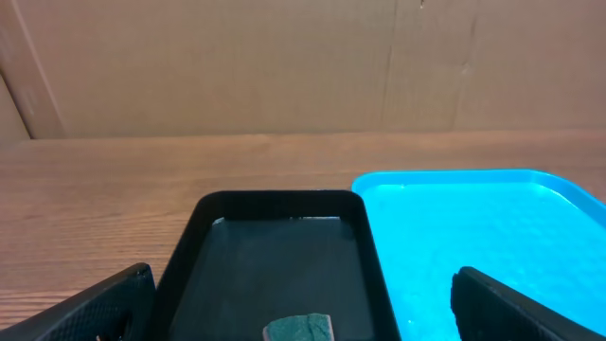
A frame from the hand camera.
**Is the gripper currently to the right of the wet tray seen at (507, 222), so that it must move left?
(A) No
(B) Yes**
A

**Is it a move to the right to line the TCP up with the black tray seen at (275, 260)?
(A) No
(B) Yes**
A

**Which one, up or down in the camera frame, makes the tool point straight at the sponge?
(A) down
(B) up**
A

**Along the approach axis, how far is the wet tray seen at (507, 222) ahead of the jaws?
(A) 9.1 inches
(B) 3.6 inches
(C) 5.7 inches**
A

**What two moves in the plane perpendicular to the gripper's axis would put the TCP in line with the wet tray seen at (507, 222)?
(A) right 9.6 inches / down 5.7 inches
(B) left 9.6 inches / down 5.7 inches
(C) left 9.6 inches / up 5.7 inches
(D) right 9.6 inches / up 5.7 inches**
A

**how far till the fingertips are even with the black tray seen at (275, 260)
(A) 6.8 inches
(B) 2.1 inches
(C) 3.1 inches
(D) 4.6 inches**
A

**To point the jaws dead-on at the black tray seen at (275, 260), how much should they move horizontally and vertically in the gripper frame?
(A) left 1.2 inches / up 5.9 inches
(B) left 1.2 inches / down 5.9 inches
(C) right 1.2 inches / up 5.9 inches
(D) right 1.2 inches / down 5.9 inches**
B

